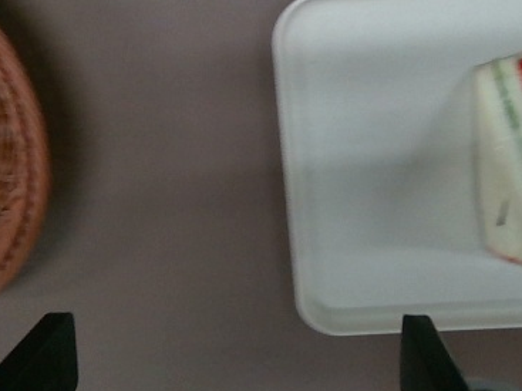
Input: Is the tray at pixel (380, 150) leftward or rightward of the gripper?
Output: Right.
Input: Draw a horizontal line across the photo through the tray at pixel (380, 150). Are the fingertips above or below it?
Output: Below.
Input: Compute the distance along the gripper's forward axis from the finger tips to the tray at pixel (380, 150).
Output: 0.238 m.
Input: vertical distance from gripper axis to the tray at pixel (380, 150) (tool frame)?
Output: 0.009 m up.
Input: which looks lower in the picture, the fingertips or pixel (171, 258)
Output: The fingertips.
